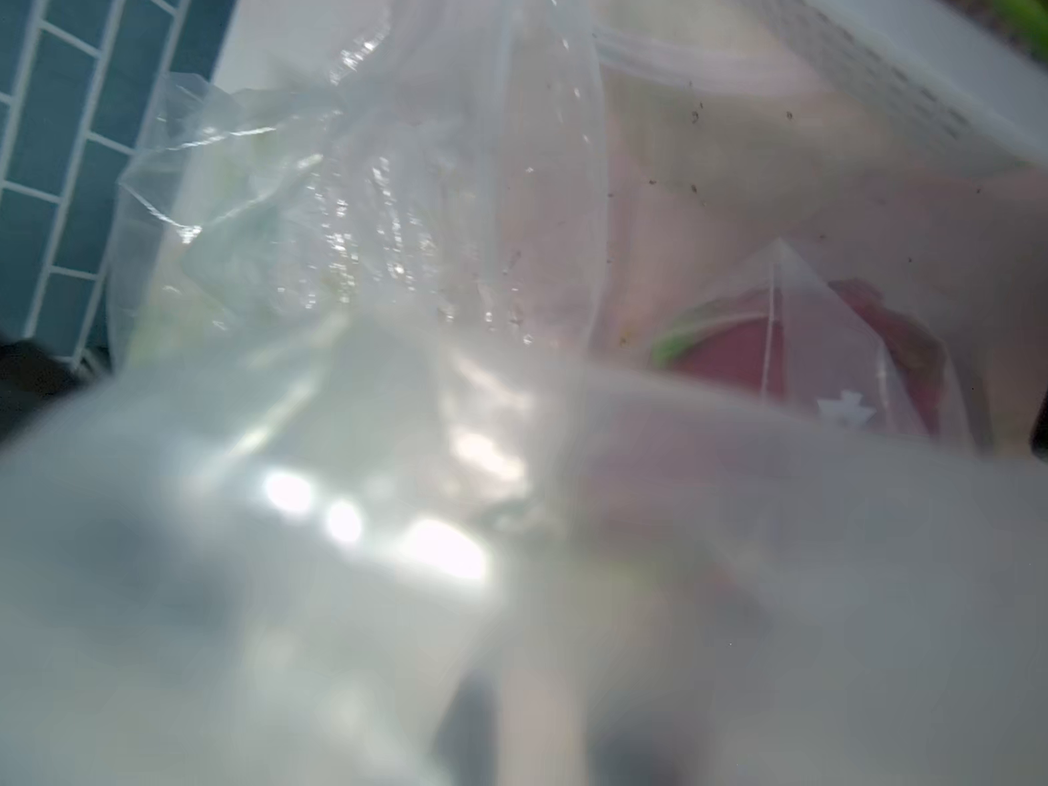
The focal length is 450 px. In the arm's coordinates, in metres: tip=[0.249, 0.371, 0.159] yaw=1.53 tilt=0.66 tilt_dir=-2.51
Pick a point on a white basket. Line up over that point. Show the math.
White basket: pixel (988, 111)
Spot straight below the gripper: (660, 517)
Offset right in the picture ≈ 0.091 m
Offset up in the picture ≈ 0.113 m
Picture right, in the arm's axes = (cos(yaw), sin(yaw)) = (cos(1.53), sin(1.53)) = (0.041, 0.999)
Picture up, in the arm's axes = (-sin(yaw), cos(yaw)) = (-0.999, 0.041)
Move = offset right × picture right + offset up × picture up = 0.091 × (0.041, 0.999) + 0.113 × (-0.999, 0.041) = (-0.109, 0.096) m
New position = tip + move = (0.249, 0.371) + (-0.109, 0.096) = (0.140, 0.467) m
Distance to move = √((-0.109)² + 0.096²) = 0.145 m
Already lined up (within 0.02 m)? 0.145 ≥ 0.02, so no
